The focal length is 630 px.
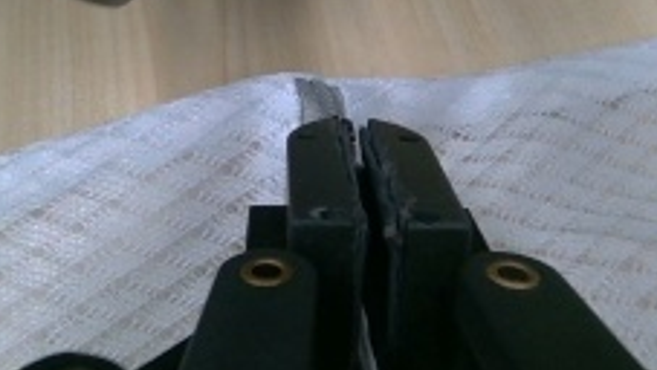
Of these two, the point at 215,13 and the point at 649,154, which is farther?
the point at 215,13

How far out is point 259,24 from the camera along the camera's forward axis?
6.64 inches

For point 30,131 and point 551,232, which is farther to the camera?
point 30,131

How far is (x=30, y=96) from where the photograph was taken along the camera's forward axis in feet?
0.538

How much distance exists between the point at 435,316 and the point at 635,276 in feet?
0.237

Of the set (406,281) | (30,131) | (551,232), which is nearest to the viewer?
(406,281)

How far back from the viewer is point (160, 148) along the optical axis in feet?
0.504

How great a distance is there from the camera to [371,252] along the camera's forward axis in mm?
83

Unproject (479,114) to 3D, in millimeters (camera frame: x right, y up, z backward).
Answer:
(35, 17, -150)

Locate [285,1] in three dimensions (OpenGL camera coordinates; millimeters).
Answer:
(-12, 51, -171)

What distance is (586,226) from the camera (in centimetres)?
13.5

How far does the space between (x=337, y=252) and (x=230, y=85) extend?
9.5 centimetres

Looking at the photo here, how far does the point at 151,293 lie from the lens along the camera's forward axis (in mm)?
139

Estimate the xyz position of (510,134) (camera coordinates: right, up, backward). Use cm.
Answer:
(4.2, 1.2, -14.6)

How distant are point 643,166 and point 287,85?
0.272ft

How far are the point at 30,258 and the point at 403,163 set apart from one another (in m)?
0.100

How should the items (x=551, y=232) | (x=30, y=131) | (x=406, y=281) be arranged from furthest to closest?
(x=30, y=131) > (x=551, y=232) > (x=406, y=281)

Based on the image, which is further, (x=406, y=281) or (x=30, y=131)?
(x=30, y=131)

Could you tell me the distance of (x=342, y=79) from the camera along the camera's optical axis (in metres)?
0.159

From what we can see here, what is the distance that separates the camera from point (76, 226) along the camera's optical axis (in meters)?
0.147

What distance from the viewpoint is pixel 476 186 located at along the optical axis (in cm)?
14.2

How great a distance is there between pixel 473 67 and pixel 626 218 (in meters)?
0.049

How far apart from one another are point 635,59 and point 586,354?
0.374 ft
